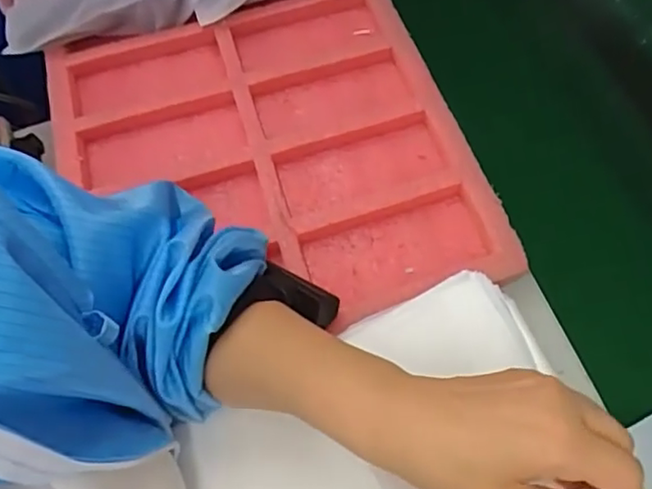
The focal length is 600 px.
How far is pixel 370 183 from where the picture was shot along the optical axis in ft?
1.65

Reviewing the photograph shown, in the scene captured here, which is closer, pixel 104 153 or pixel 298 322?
pixel 298 322

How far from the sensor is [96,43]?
0.59 m

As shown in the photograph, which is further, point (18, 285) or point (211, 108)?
point (211, 108)

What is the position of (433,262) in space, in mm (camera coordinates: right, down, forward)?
(85, 14, 472)

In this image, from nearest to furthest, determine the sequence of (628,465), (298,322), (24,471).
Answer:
(24,471)
(628,465)
(298,322)

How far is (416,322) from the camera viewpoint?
0.43 metres

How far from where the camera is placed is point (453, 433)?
0.29m

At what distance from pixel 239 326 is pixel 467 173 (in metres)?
0.24

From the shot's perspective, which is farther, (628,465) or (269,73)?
(269,73)

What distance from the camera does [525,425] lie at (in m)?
0.28

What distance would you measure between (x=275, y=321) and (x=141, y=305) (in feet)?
0.25

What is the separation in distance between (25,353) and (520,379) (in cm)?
22.3

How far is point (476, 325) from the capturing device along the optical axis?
16.82 inches

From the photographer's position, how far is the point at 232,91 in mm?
560

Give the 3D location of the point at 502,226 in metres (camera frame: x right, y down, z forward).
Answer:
(0.140, -0.014, 0.468)

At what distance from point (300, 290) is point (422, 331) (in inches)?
3.60

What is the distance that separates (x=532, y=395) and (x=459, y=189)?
0.23 meters

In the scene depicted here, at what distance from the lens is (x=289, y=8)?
1.982ft

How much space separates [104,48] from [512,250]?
427 millimetres

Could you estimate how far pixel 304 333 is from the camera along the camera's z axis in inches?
14.30

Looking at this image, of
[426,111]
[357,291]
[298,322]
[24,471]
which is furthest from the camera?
[426,111]

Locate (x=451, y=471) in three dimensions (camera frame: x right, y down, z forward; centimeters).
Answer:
(6.0, 10.7, 29.0)
